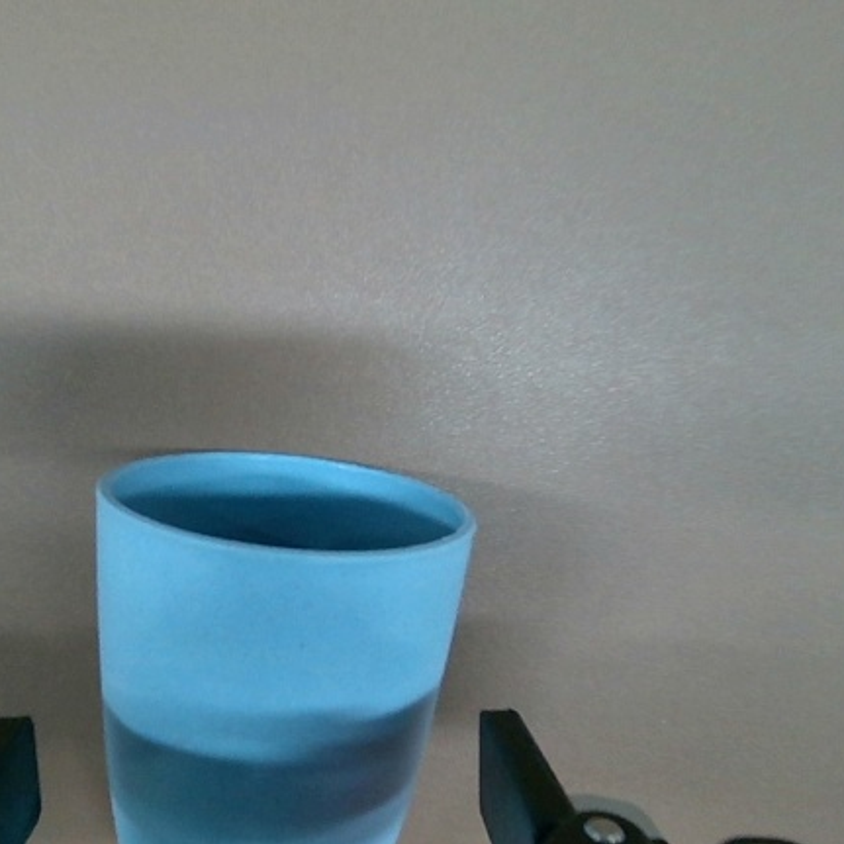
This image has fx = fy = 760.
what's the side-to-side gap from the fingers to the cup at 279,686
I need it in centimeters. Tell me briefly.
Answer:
0.4 cm to the right or so.
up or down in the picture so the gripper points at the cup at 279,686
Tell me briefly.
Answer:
Camera frame says up.
